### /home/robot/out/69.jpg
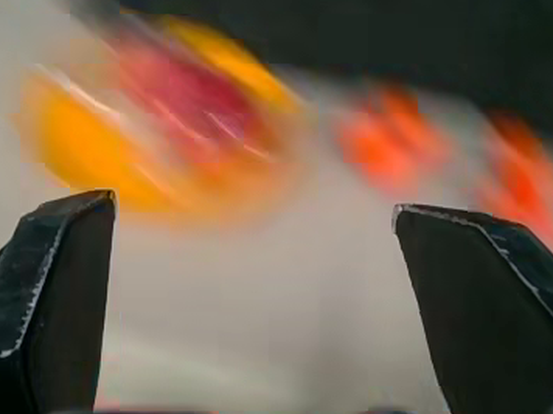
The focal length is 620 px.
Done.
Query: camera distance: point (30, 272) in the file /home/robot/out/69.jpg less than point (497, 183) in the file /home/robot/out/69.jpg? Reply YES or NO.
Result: YES
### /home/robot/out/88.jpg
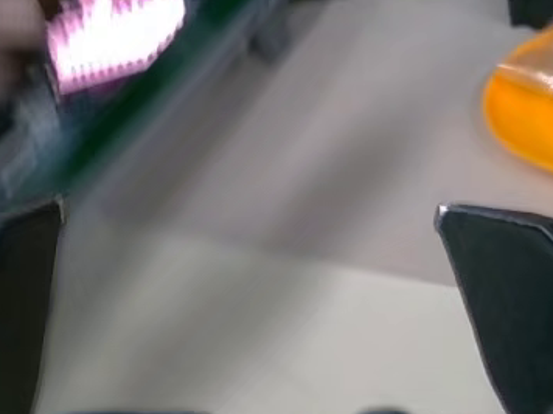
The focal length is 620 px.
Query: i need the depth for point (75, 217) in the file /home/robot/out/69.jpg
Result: About 7.8 cm from the camera.
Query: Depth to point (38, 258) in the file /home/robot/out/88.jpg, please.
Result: It's roughly 8.4 cm from the lens.
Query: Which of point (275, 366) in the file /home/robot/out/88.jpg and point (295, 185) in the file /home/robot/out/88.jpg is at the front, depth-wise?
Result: Closer: point (275, 366) in the file /home/robot/out/88.jpg
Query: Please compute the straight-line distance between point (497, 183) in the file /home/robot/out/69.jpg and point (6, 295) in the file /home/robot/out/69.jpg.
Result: Estimated: 40.1 cm.
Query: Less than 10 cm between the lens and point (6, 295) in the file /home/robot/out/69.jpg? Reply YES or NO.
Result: YES
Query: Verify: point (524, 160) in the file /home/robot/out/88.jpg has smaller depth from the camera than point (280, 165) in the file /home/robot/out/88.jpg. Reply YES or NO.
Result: YES
